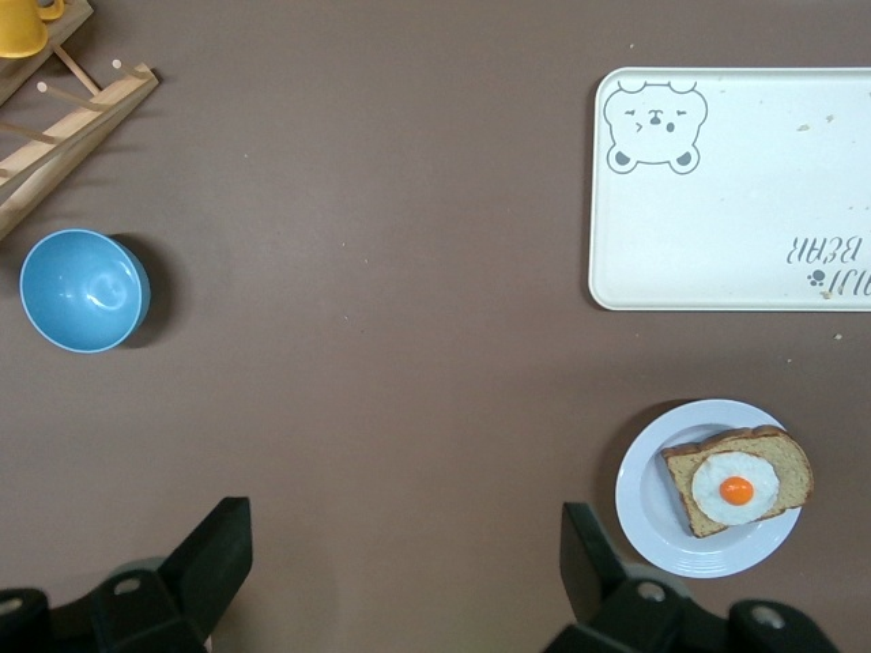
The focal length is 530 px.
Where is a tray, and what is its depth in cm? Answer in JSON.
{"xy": [732, 170], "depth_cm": 59.5}
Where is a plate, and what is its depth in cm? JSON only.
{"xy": [655, 523], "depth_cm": 63.0}
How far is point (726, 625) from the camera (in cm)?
10.1
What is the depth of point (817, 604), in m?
0.662
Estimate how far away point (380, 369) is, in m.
0.632
